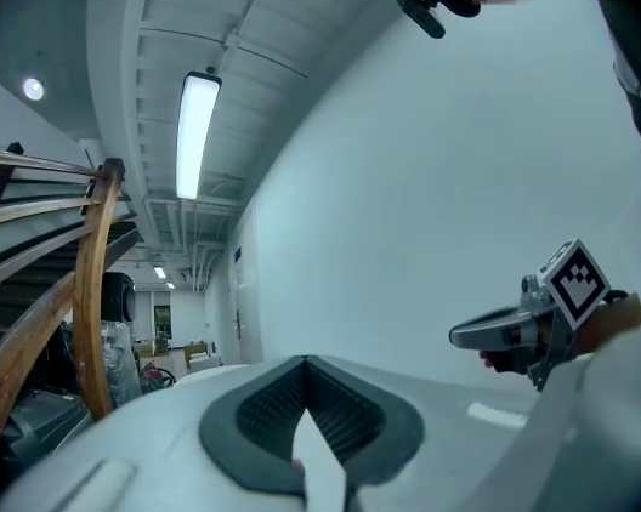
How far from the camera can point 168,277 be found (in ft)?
9.809

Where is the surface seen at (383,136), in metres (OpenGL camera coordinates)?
(0.215, 0.401, -0.552)

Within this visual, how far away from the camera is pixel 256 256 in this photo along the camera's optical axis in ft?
4.588

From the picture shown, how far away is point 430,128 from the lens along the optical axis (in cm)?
42.6

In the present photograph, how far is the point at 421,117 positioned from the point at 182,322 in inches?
193.70

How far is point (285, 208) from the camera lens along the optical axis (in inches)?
41.83

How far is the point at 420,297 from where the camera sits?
0.456m

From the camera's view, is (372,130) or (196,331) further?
(196,331)

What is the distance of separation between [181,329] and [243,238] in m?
3.392

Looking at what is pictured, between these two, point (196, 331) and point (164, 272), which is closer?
point (164, 272)

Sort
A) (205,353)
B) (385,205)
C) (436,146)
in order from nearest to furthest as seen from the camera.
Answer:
(436,146)
(385,205)
(205,353)

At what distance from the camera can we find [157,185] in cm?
149.6

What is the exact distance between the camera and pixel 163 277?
113.20 inches

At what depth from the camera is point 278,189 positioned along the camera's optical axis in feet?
3.785

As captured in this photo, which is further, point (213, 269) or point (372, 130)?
point (213, 269)

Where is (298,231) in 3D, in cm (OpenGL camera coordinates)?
(-11.6, 13.0, -94.6)

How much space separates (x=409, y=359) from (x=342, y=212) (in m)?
0.541

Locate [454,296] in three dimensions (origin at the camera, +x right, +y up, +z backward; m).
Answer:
(0.322, -0.093, -0.387)

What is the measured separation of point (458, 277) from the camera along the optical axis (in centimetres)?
38.5

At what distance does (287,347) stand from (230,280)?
1.501 metres

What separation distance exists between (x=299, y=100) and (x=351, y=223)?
1004mm

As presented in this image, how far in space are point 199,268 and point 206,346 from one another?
2.026m

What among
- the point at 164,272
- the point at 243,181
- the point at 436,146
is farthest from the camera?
the point at 164,272
